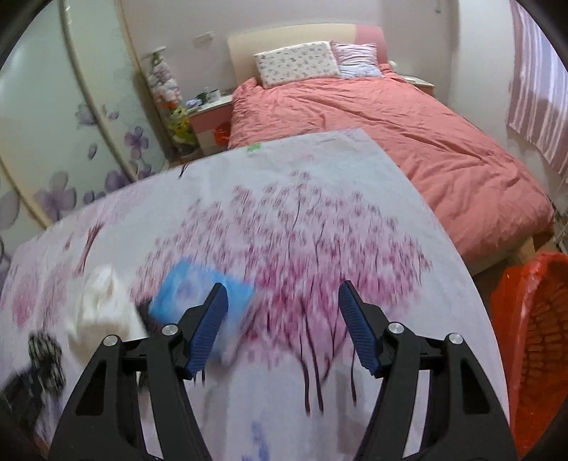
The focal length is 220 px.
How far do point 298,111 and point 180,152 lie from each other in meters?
1.470

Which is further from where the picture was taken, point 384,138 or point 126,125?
point 126,125

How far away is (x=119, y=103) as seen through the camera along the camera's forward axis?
1.124 meters

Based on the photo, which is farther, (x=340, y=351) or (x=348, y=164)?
(x=348, y=164)

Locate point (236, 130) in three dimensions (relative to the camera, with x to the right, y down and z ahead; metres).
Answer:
(-0.253, -0.537, 1.062)

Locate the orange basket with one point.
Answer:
[536,340]

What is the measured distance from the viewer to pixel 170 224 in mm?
219

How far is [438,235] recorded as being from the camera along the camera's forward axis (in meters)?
0.155

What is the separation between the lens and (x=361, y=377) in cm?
10.4

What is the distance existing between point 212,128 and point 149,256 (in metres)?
1.805

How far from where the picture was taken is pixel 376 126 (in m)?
0.842

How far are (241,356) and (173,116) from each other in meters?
2.123

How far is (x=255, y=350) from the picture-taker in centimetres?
12.6

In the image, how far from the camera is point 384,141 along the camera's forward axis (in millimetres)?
739

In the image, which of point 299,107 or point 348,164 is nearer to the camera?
point 348,164

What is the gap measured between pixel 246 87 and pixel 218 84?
0.442 m

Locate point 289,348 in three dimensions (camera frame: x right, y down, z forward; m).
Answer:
(0.004, 0.073, 0.124)

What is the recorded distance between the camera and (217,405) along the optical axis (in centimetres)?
10.2
